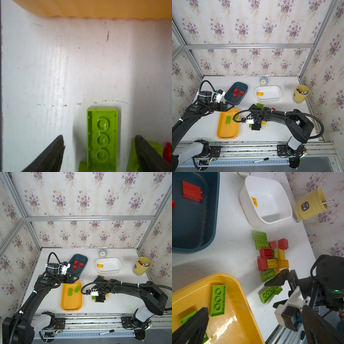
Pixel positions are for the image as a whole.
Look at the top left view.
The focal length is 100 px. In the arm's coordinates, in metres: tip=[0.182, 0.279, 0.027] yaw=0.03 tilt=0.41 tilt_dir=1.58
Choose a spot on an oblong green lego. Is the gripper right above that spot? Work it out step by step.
Oblong green lego: pixel (102, 134)
Going straight down, the gripper lands at: (97, 135)
Error right in the image ≈ 0.006 m
Error up in the image ≈ 0.002 m
Image right, in the arm's axes = (cos(yaw), sin(yaw)) = (cos(0.03), sin(0.03)) = (1.000, 0.030)
Image up, in the arm's axes = (-sin(yaw), cos(yaw)) = (-0.030, 1.000)
Move = error right × image right + error up × image up = 0.006 × (1.000, 0.030) + 0.002 × (-0.030, 1.000) = (0.006, 0.002) m
Target = tip + move = (0.182, 0.279) + (0.006, 0.002) = (0.188, 0.281) m
Distance to move = √(0.006² + 0.002²) = 0.006 m
Lined up (within 0.02 m)? 0.006 < 0.02, so yes
